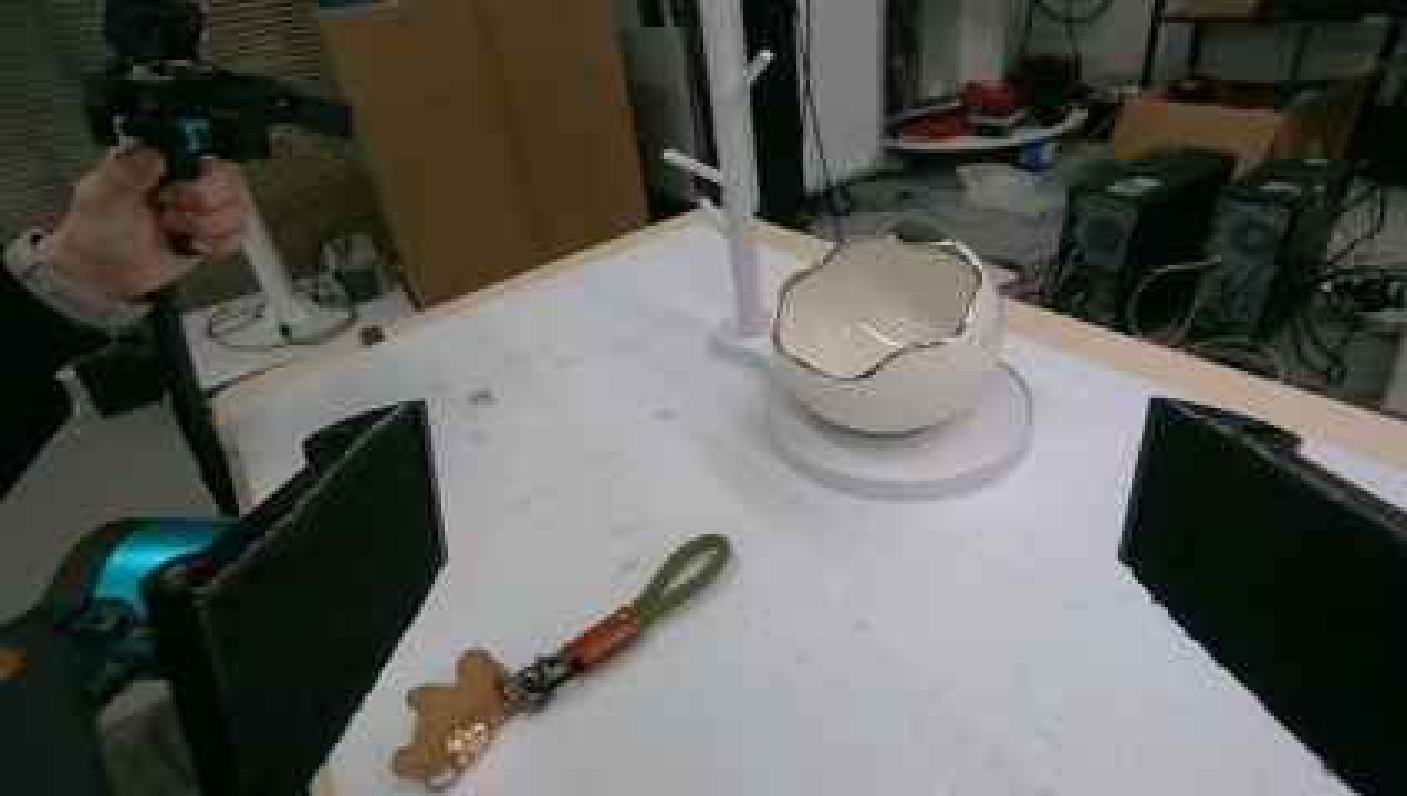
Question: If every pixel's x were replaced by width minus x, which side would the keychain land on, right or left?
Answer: right

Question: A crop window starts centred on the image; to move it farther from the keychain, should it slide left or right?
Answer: right

